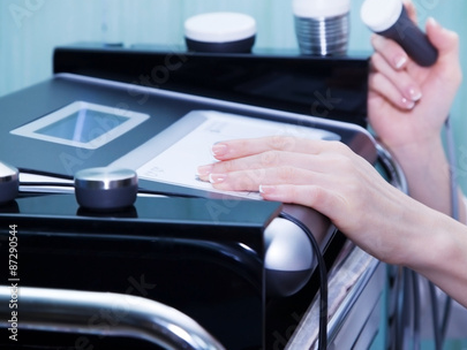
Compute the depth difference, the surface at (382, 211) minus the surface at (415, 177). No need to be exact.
-36 centimetres
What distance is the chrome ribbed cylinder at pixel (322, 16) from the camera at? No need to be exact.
124 centimetres
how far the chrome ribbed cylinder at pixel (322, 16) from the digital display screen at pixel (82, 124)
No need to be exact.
29 centimetres
